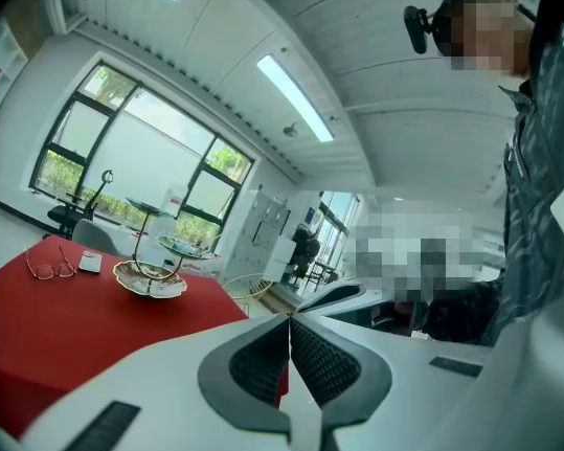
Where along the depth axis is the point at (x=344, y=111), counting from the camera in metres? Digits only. 1.51
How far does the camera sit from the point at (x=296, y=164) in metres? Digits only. 3.57
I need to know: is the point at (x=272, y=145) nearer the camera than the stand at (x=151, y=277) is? no
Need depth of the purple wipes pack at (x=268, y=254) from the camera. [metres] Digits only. not in view
